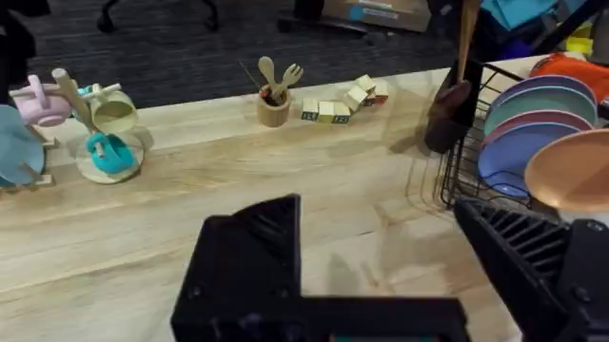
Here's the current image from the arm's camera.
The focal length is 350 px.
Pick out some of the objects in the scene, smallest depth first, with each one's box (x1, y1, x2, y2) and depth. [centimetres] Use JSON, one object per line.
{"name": "pink mug", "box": [13, 75, 71, 126], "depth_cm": 41.3}
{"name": "teal mug", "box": [86, 133, 134, 174], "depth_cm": 50.1}
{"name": "orange plate", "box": [524, 129, 609, 213], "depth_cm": 55.1}
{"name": "wooden mug tree", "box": [52, 68, 145, 184], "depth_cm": 56.5}
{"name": "wooden spoon", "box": [258, 56, 277, 92], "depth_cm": 58.9}
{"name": "wooden fork", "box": [272, 64, 304, 103], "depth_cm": 61.8}
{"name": "green plate", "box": [483, 86, 598, 135], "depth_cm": 62.1}
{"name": "wooden cup", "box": [257, 85, 291, 127], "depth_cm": 62.7}
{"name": "wooden block", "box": [344, 86, 368, 112], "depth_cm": 64.7}
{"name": "blue plate", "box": [478, 123, 580, 197], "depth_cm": 65.4}
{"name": "wooden block", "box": [302, 99, 319, 121], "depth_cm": 65.7}
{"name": "wooden block", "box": [317, 102, 334, 124], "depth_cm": 66.2}
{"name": "wooden block", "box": [333, 102, 351, 124], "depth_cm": 66.2}
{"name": "wooden block", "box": [356, 74, 376, 94], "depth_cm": 66.6}
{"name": "black wire dish rack", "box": [440, 64, 534, 209], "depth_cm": 68.1}
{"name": "wooden block", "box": [375, 83, 388, 104], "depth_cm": 70.3}

